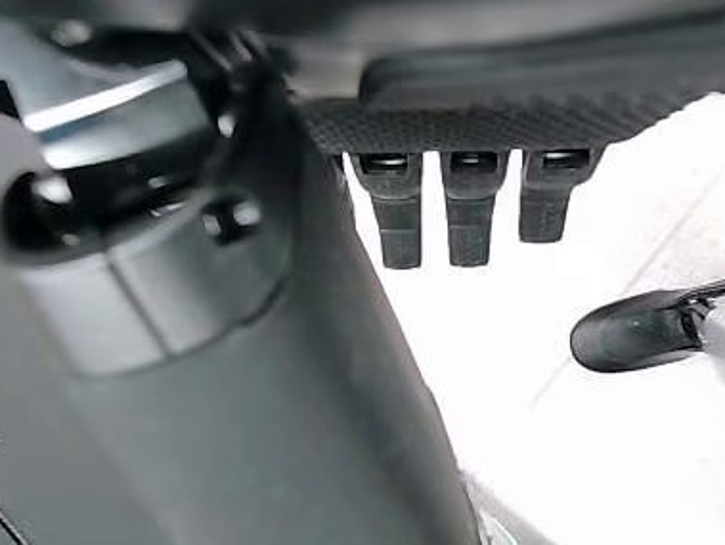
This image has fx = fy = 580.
Prompt: Distance between point 303,400 and point 636,524 please
(1) 368.8 centimetres
(2) 199.6 centimetres
(3) 108.0 centimetres
(4) 58.4 centimetres
Response: 4

Prompt: How much deeper does point 475,228 sit in the image than point 220,138?
(1) 12.3 centimetres
(2) 19.6 centimetres
Response: 1

Prompt: Could you estimate how far point 303,400 is from the camera?
(1) 7.2 centimetres
(2) 1.9 centimetres
(3) 3.0 centimetres
(4) 4.7 centimetres
Response: 1

Prompt: Range to point 519,442?
(1) 108.7 centimetres
(2) 203.4 centimetres
(3) 31.0 centimetres
(4) 58.1 centimetres
Response: 4

Prompt: Please compute the straight-line distance between point 475,228 and point 220,138.
(1) 8.4 centimetres
(2) 13.3 centimetres
Response: 2

Prompt: Tell me the distance from the camera to point 341,364.
(1) 11.8 centimetres
(2) 3.0 centimetres
(3) 7.5 centimetres
(4) 4.8 centimetres
Response: 3

Prompt: Let me know the depth of point 113,148.
(1) 6.4 centimetres
(2) 4.4 centimetres
Response: 1

